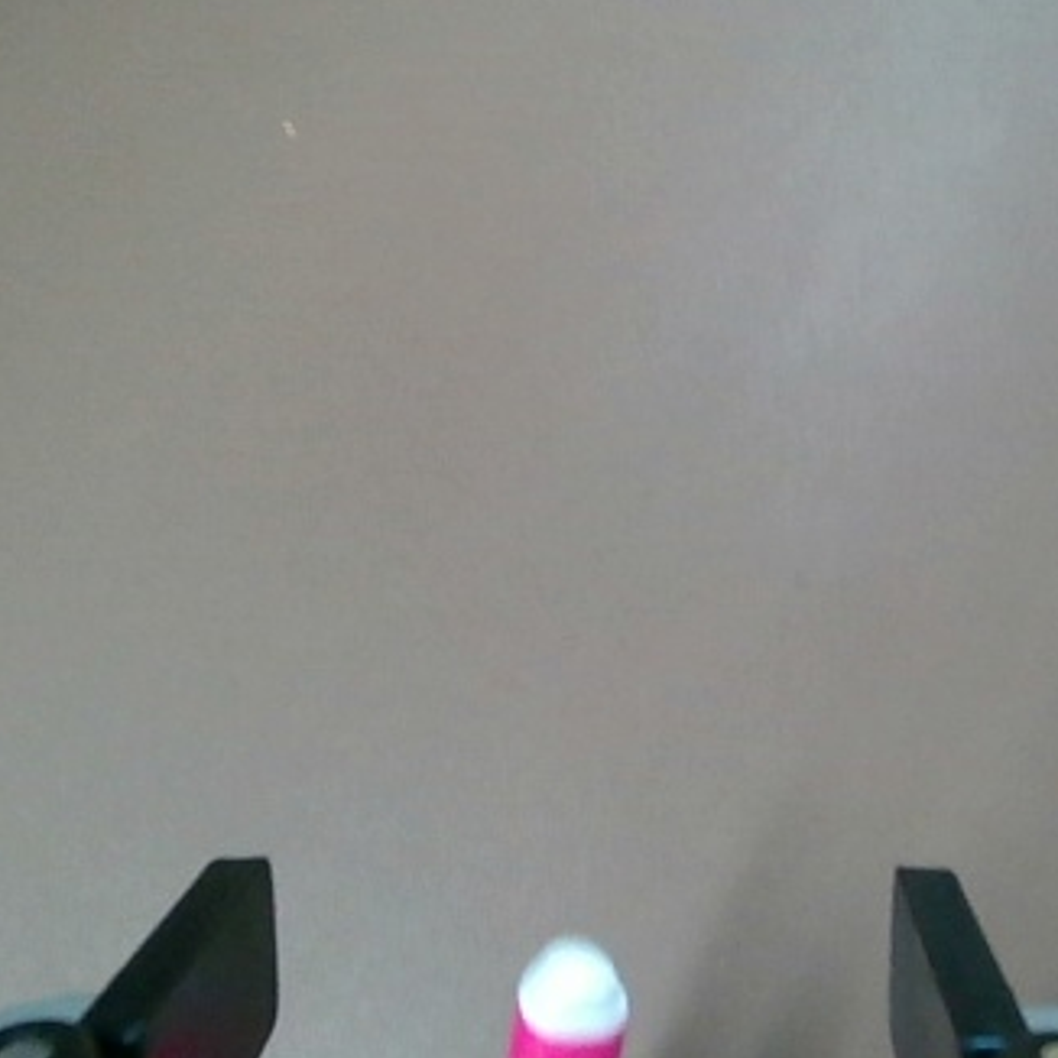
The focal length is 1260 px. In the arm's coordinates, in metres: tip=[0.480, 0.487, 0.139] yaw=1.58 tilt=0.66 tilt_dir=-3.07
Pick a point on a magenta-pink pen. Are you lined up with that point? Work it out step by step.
Magenta-pink pen: pixel (559, 1056)
Where the gripper would land if lowered vertically: (618, 961)
Offset right in the picture ≈ -0.007 m
Offset up in the picture ≈ -0.014 m
Picture right, in the arm's axes = (cos(yaw), sin(yaw)) = (cos(1.58), sin(1.58)) = (-0.009, 1.000)
Picture up, in the arm's axes = (-sin(yaw), cos(yaw)) = (-1.000, -0.009)
Move = offset right × picture right + offset up × picture up = -0.007 × (-0.009, 1.000) + (-0.014) × (-1.000, -0.009) = (0.014, -0.007) m
Target = tip + move = (0.480, 0.487) + (0.014, -0.007) = (0.494, 0.480) m
Distance to move = √(0.014² + (-0.007)²) = 0.016 m
Lined up (within 0.02 m)? 0.016 < 0.02, so yes
